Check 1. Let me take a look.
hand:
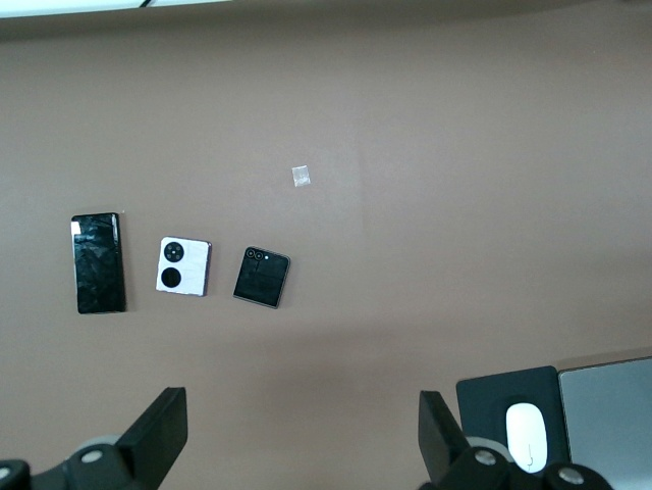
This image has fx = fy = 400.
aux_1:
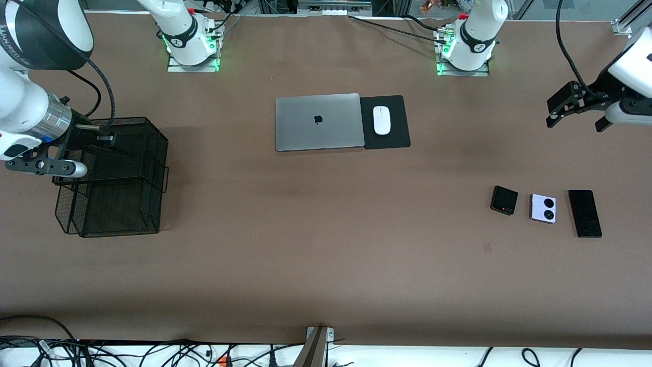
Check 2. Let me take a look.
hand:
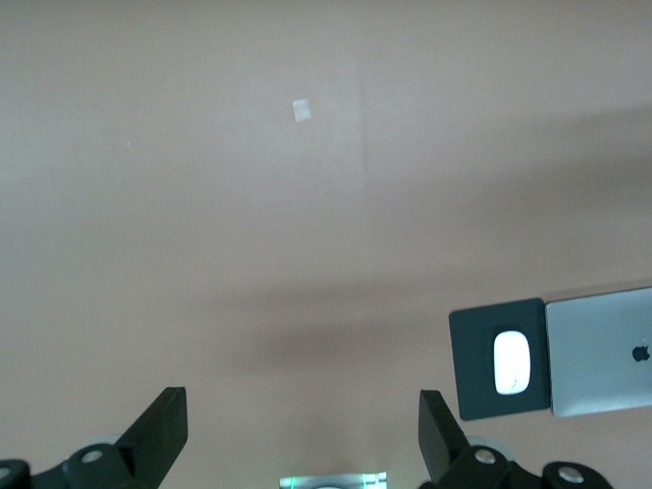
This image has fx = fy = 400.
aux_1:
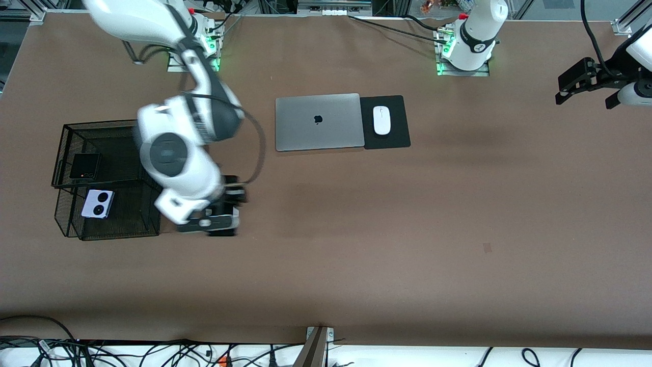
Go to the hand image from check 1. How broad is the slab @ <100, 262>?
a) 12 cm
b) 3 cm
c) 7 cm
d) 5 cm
c
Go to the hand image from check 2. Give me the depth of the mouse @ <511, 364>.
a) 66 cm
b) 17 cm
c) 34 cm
a
